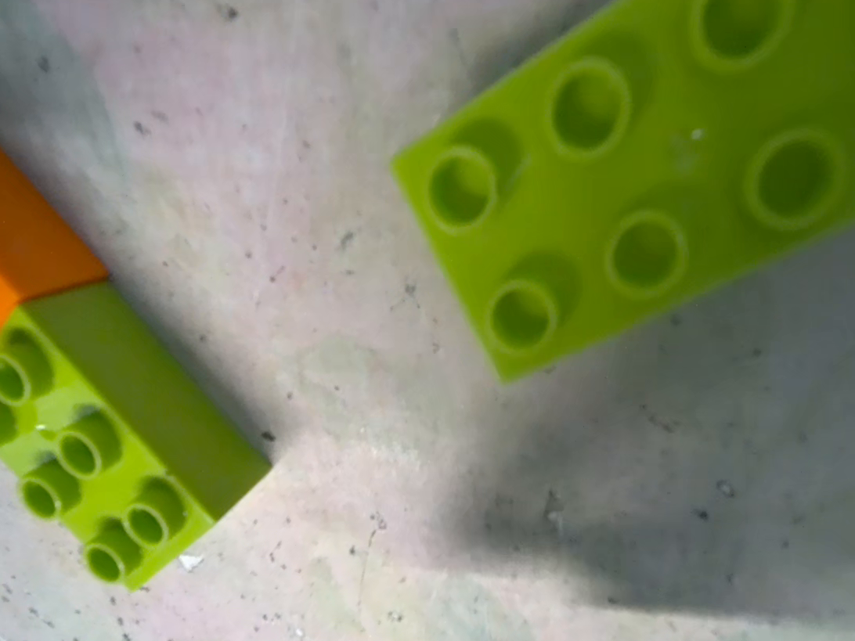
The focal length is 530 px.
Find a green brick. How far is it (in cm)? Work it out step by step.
Position in the image: (131, 462)
Edges: (22, 498), (176, 362)
Apparent size = √((176 - 22)² + (498 - 362)²) = 205 px
True size ≈ 4.1 cm
Depth = focal length × true size / apparent size = 530 × 4.1 / 205 = 10.6 cm
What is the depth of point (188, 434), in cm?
10.3
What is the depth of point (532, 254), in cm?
6.7
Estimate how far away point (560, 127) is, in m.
0.06
